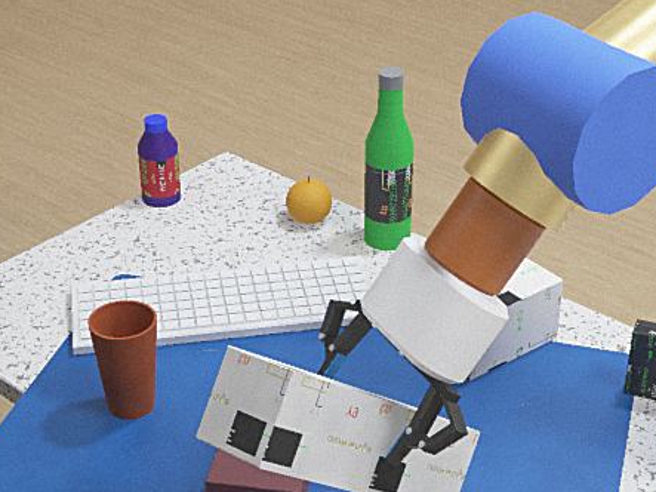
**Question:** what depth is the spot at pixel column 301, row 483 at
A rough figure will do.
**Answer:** The camera is separated from the spot at pixel column 301, row 483 by 4 ft.

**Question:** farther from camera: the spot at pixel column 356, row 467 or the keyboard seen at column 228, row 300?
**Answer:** Given the spot at pixel column 356, row 467 and the keyboard seen at column 228, row 300, the farther one from the lens is the keyboard seen at column 228, row 300.

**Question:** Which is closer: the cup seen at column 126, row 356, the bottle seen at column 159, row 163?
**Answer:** Between the cup seen at column 126, row 356 and the bottle seen at column 159, row 163, the one closer to the camera is the cup.

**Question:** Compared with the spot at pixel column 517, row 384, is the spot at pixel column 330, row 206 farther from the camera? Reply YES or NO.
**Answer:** YES

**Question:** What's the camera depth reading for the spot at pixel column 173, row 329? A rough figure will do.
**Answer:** The spot at pixel column 173, row 329 has a depth from the camera of 5 ft.

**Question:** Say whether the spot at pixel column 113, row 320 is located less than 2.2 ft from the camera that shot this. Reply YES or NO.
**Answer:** NO

